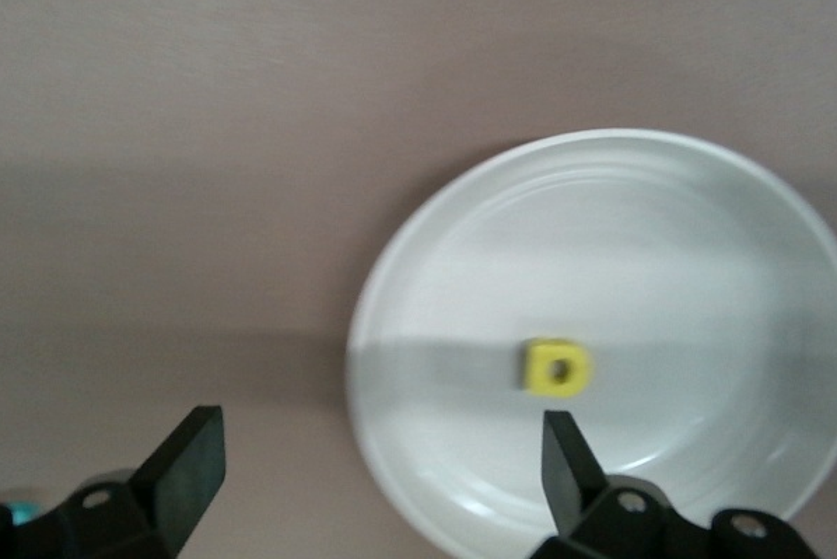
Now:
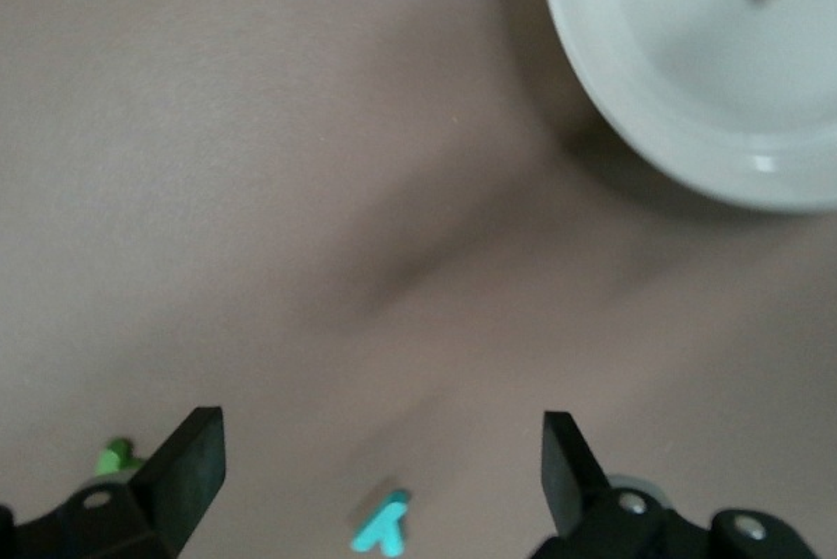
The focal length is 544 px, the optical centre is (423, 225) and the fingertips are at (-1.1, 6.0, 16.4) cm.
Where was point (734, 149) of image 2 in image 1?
[453, 476]
